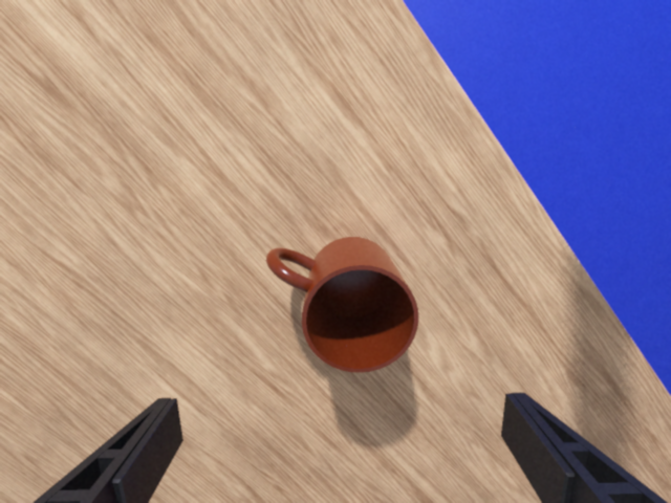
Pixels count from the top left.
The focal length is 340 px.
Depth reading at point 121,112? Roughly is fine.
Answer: 27 cm
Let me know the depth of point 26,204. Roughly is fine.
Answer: 29 cm
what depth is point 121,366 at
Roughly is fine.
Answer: 33 cm
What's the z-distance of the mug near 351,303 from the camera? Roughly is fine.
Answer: 31 cm
